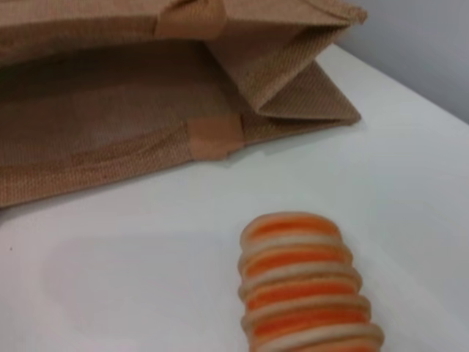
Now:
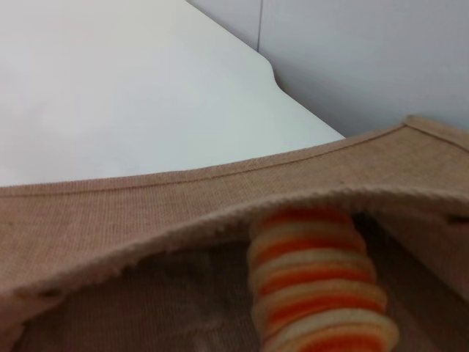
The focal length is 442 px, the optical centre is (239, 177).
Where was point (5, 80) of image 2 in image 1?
out of view
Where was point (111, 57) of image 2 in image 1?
out of view
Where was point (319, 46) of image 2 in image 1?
out of view
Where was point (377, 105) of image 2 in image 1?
out of view
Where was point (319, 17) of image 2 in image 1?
out of view
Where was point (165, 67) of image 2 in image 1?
out of view
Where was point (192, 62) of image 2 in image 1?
out of view
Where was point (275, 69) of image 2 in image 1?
out of view
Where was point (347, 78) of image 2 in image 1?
out of view
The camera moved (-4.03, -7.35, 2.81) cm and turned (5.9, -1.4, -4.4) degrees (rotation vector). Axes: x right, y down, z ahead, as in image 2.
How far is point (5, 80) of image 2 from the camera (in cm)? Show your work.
Same point in image 1: out of view, so can't triangulate
Depth by eye ≈ 44.1 cm
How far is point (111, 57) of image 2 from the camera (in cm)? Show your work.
Same point in image 1: out of view, so can't triangulate
Depth by eye ≈ 48.3 cm
